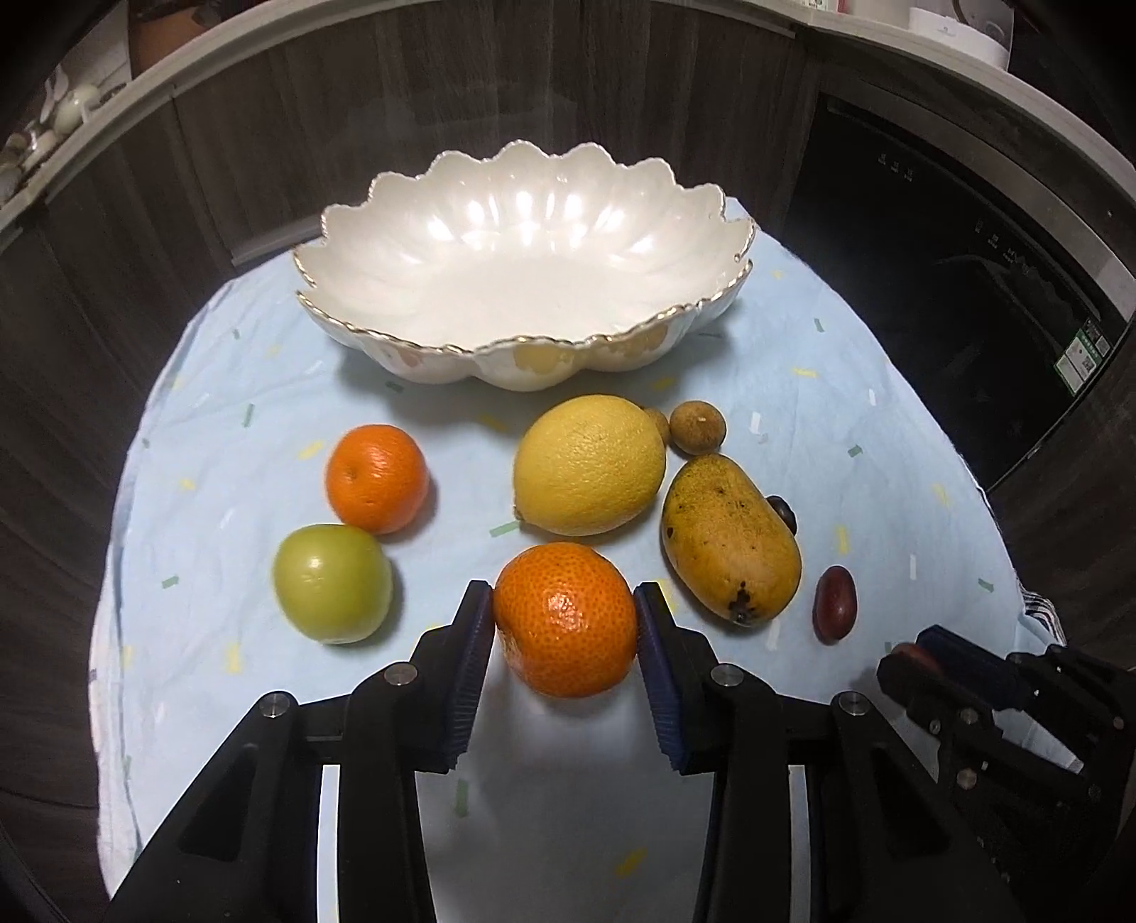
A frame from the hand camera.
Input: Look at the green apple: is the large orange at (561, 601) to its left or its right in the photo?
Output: right
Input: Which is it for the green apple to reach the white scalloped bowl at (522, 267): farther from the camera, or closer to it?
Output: farther
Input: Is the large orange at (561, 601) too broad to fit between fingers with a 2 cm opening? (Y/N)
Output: Y
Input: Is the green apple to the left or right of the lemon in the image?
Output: left
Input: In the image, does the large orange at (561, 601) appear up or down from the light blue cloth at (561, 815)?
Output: up
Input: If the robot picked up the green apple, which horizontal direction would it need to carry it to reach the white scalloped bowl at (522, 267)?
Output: right
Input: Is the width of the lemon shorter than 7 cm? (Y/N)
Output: Y
